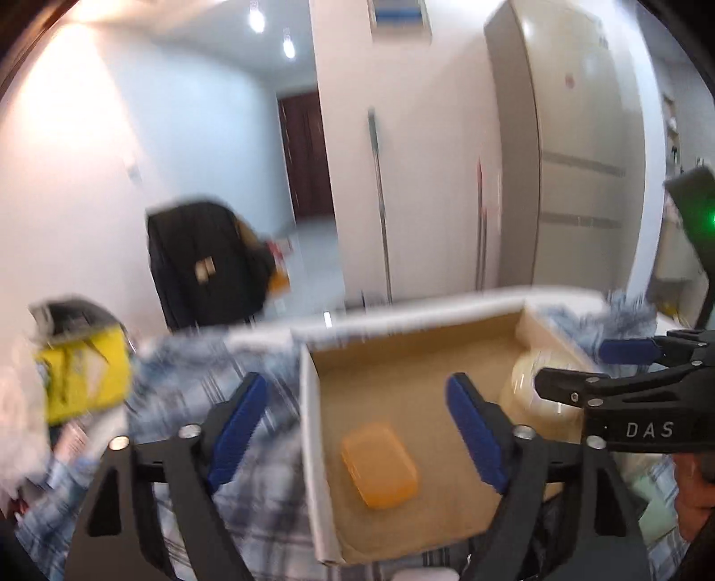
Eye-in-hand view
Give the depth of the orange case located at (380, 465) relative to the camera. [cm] 16cm
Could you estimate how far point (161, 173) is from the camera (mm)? 1450mm
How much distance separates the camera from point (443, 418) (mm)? 206mm
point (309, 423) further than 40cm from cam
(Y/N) N
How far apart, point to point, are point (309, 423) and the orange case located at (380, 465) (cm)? 6cm
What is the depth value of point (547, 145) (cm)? 73cm
